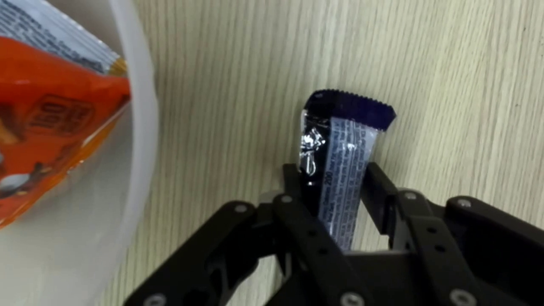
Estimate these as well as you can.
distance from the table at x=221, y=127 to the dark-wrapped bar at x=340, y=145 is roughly 6.4 cm
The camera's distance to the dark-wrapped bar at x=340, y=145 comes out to 15.1 cm.
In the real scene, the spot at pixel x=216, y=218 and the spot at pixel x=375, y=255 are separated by 5.5 cm, point to point.
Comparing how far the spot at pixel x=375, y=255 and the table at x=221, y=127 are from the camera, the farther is the table at x=221, y=127.
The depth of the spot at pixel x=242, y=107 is 16.9 cm.
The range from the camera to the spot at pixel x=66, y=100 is 9.6 cm.
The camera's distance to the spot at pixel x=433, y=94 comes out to 17.4 cm.
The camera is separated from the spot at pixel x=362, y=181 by 15.9 cm.
